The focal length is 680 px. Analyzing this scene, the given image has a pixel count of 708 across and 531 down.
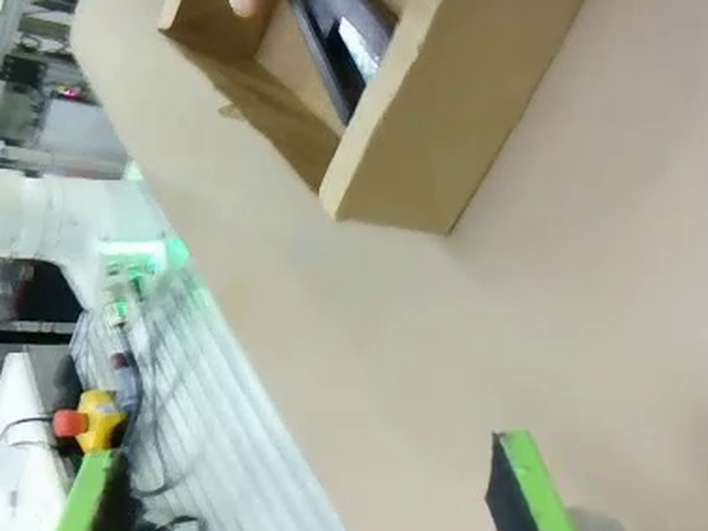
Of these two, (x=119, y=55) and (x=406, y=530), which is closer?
(x=406, y=530)

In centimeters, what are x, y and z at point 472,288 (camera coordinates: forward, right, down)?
(34.1, 6.0, 1.1)

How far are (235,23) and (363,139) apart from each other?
23.7 centimetres

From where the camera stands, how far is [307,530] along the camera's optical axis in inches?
24.15

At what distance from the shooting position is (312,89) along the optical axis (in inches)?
17.52

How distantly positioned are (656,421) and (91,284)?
736mm

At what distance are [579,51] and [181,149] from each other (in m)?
0.379

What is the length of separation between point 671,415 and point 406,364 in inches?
5.98

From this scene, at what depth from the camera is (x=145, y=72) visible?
64.5 cm

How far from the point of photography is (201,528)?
74.6cm

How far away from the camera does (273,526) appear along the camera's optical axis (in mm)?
650

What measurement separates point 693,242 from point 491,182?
0.111m

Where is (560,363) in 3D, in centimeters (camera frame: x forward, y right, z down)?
(30.1, 9.6, 4.4)

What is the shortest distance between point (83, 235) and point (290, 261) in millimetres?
445

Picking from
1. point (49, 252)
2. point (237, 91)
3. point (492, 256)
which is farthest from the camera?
point (49, 252)

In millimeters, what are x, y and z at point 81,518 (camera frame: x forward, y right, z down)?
(109, -48, 46)

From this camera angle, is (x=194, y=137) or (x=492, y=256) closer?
(x=492, y=256)

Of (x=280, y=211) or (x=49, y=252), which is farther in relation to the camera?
(x=49, y=252)

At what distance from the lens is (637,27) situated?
0.277 m

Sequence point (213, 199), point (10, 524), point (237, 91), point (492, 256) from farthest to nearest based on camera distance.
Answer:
point (10, 524) > point (213, 199) > point (237, 91) > point (492, 256)

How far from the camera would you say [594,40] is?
0.295 metres

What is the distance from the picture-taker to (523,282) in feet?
1.049

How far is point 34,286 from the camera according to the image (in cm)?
201.7
